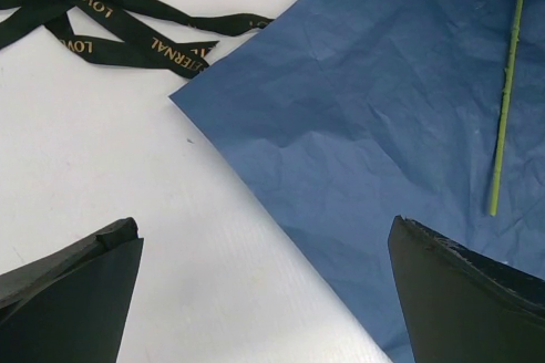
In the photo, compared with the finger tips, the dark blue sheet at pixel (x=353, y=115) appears higher.
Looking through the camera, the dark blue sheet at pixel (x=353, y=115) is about 373mm away.
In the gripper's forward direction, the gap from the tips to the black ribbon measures 302mm.
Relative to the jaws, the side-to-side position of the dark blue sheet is 73mm right.
